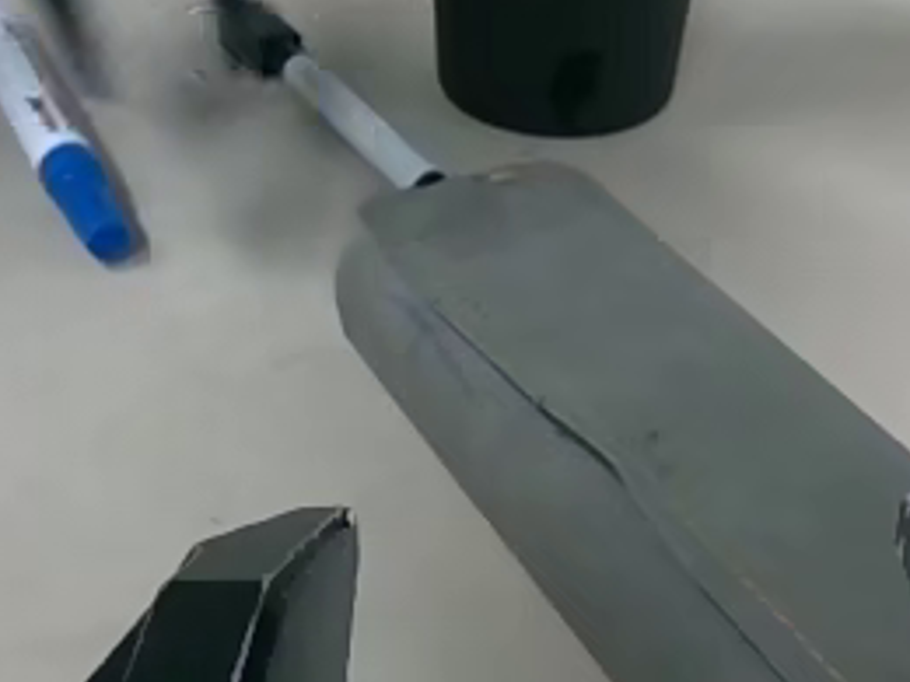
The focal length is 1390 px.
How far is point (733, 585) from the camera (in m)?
0.174
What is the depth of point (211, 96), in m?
0.332
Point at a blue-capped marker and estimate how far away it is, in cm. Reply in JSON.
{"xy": [40, 110], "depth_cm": 30.4}
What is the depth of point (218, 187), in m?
0.299
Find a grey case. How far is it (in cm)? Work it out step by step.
Pixel: (677, 477)
Edges: (581, 635), (864, 418)
Size in pixels = sqrt((864 - 581)^2 + (635 - 418)^2) = 357 px
True size ≈ 5.1 cm
Distance from the camera = focal length * true size / size in pixels = 1390 * 5.1 / 357 = 19.9 cm
